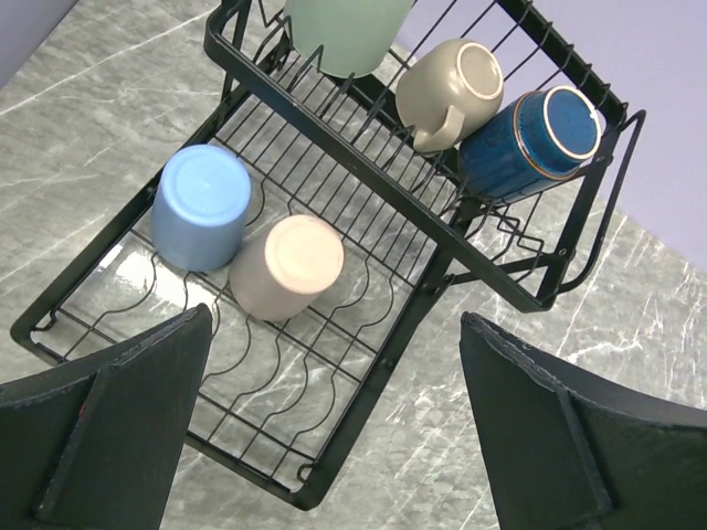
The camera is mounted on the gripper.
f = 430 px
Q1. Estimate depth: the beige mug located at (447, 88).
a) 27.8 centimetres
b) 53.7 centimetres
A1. a)

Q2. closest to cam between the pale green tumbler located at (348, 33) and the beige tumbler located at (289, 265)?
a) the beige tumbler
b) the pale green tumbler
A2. b)

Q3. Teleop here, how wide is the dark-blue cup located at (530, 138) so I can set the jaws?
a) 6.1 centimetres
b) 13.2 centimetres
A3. a)

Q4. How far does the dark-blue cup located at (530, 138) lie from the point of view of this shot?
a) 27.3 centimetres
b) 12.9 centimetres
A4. a)

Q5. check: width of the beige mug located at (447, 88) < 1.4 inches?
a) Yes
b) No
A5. b)

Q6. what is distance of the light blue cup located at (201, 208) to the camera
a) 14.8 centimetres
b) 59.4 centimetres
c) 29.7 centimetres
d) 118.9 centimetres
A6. c)

